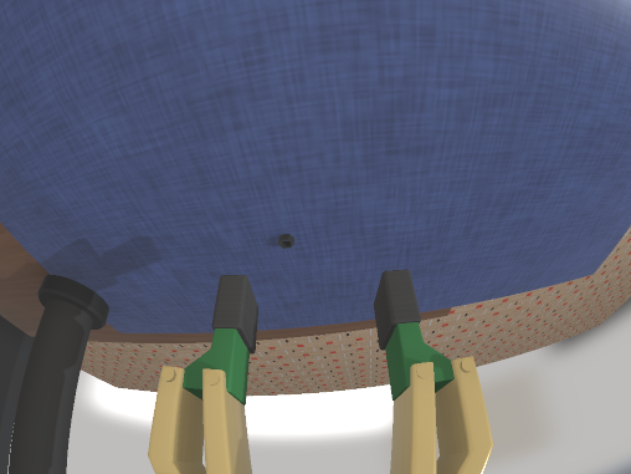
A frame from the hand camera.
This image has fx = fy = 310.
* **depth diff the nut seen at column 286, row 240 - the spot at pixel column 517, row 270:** -6.1 cm
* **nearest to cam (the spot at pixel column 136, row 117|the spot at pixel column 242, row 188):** The spot at pixel column 136, row 117
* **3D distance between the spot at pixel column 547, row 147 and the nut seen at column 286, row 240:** 19.0 cm
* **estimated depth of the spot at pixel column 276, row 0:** 10.2 cm
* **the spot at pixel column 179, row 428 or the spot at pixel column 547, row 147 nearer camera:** The spot at pixel column 179, row 428
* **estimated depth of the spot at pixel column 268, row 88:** 13.4 cm
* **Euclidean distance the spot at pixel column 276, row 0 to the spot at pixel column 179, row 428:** 16.0 cm
